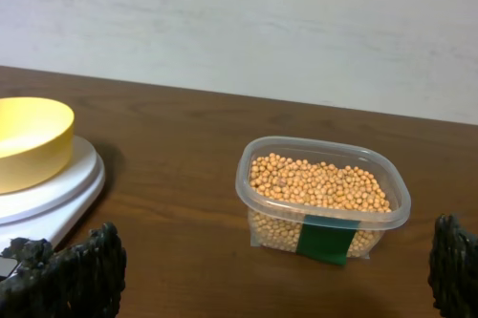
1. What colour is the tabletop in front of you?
The tabletop is dark brown.
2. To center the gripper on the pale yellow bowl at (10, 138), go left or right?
In this image, the pale yellow bowl at (10, 138) sits on the gripper's left.
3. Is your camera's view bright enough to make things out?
Yes, the scene is lit well enough to see the objects on the table clearly.
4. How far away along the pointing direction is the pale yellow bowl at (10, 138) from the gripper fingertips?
The remaining forward travel before the fingers are even with the pale yellow bowl at (10, 138) is 8.7 inches.
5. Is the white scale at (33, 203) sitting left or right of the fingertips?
Horizontally, the white scale at (33, 203) is offset from the gripper to the left.
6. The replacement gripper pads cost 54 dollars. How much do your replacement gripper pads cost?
54 dollars
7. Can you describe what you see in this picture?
A clear plastic tub of small, round, tan beans with a piece of green tape on its front sits on a wooden table, with a yellow bowl on a white device to the left and dark gripper fingers at the lower edges.
